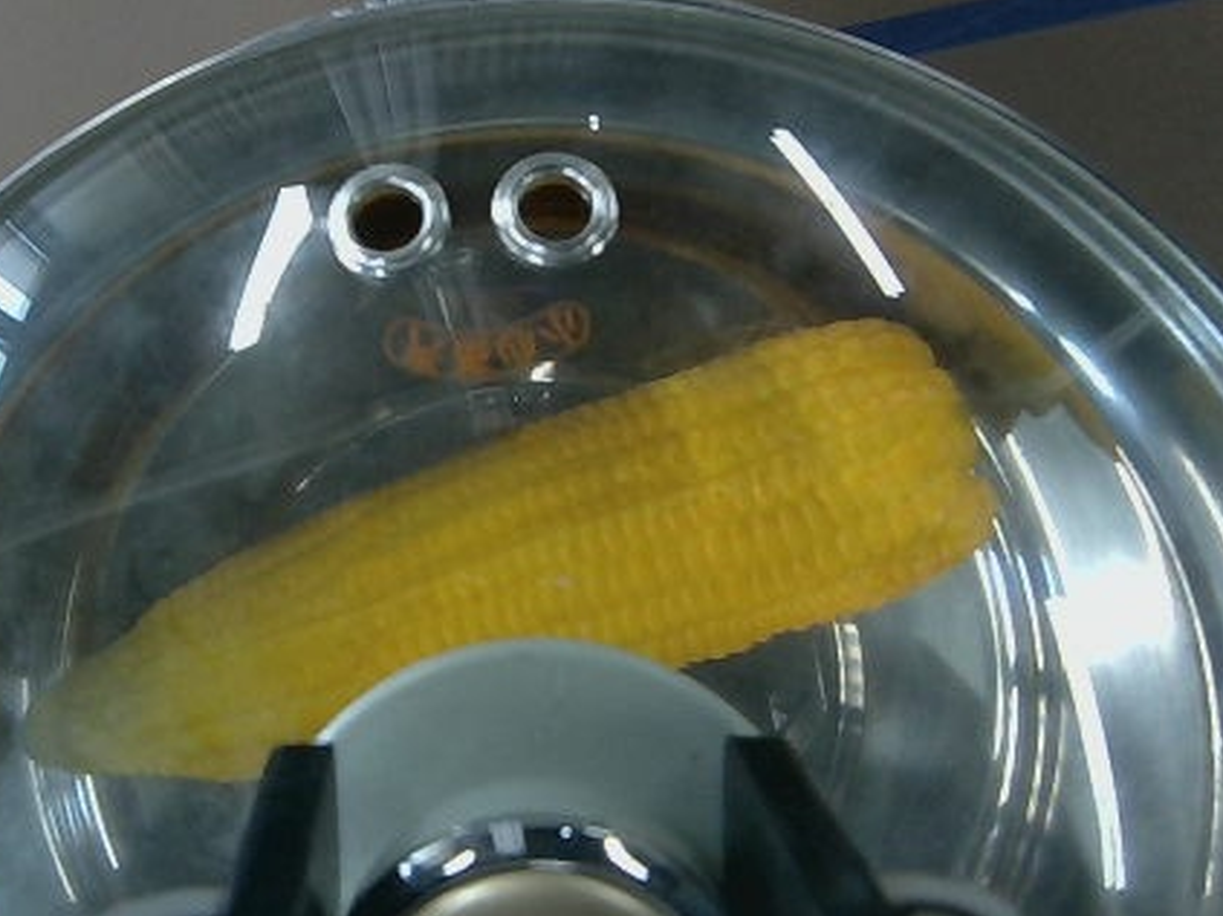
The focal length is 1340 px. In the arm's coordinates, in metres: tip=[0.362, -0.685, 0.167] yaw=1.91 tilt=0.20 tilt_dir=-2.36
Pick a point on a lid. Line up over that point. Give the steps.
Lid: at (183, 319)
Going straight down, the gripper lands at: (527, 813)
Error right in the image ≈ -0.057 m
Error up in the image ≈ 0.066 m
Image right, in the arm's axes = (cos(yaw), sin(yaw)) = (cos(1.91), sin(1.91)) = (-0.333, 0.943)
Image up, in the arm's axes = (-sin(yaw), cos(yaw)) = (-0.943, -0.333)
Move = error right × image right + error up × image up = -0.057 × (-0.333, 0.943) + 0.066 × (-0.943, -0.333) = (-0.043, -0.076) m
New position = tip + move = (0.362, -0.685) + (-0.043, -0.076) = (0.319, -0.761) m
Distance to move = √((-0.043)² + (-0.076)²) = 0.087 m
Lined up to begin with (within 0.02 m)? 0.087 ≥ 0.02, so no
